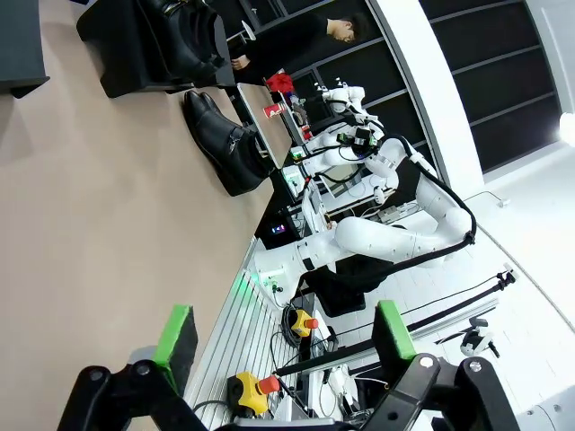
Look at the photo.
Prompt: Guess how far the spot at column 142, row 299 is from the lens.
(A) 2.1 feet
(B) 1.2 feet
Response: (B)

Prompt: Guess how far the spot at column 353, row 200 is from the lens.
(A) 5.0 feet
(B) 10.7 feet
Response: (B)

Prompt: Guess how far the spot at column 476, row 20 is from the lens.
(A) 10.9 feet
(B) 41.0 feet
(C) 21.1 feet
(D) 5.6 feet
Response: (A)

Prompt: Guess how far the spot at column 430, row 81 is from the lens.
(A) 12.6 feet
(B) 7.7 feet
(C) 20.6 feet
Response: (A)

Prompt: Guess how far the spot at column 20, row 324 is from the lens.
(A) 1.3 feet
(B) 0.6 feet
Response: (B)

